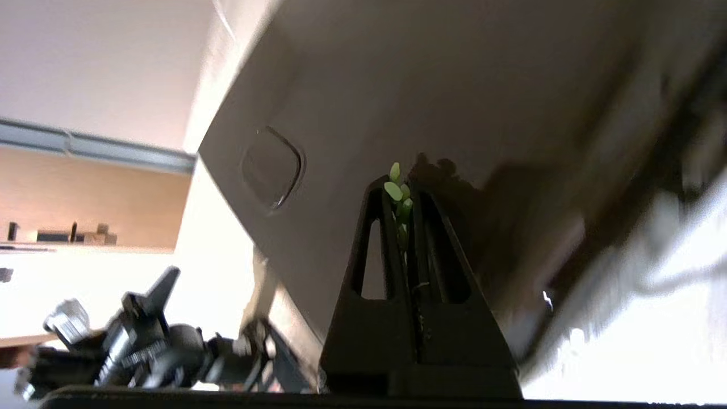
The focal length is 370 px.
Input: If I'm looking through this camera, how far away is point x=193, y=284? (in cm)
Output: 103.8 cm.
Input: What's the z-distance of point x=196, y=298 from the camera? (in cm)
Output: 101.1 cm.
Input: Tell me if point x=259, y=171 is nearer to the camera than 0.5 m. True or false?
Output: True.
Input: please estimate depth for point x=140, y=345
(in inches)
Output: 19.8 in.
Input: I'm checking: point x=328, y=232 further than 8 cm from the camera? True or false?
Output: True.
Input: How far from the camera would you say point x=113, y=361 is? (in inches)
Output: 19.5 in.
